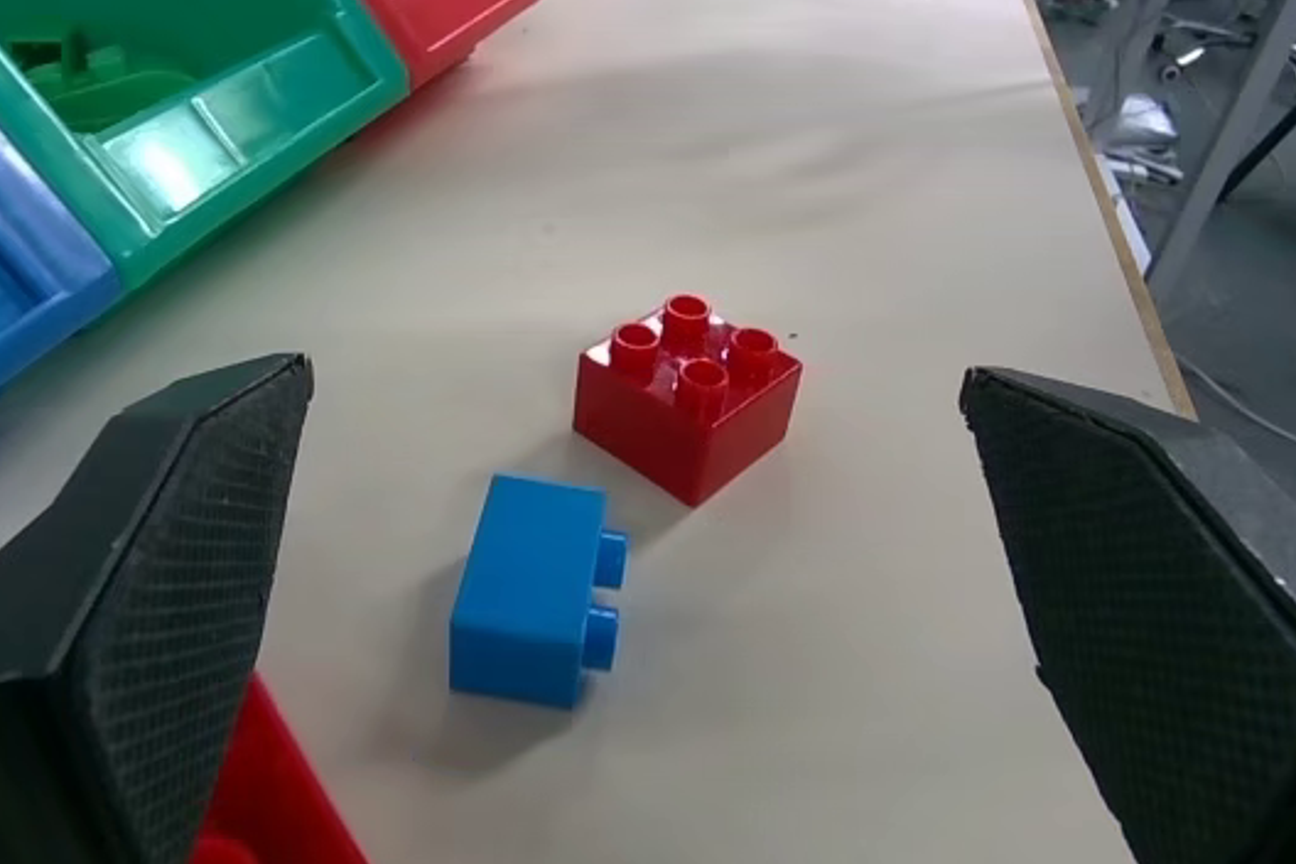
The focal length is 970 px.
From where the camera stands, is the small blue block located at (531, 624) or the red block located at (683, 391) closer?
The small blue block.
